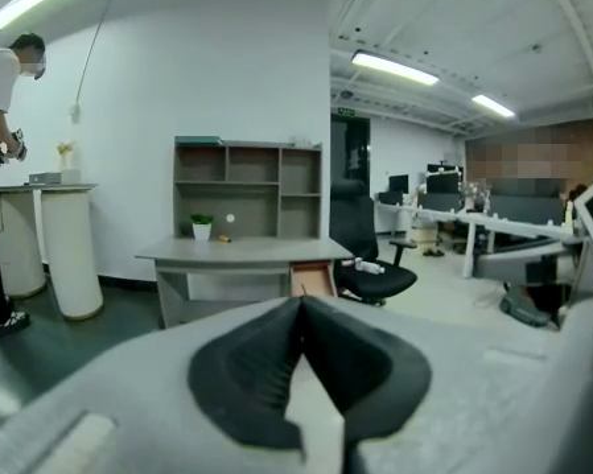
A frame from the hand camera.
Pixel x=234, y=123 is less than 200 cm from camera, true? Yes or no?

Yes.

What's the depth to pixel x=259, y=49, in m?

Around 0.965 m.

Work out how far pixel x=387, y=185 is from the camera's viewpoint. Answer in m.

Around 3.922 m.

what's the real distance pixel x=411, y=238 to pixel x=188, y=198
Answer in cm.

Around 319.3 cm.

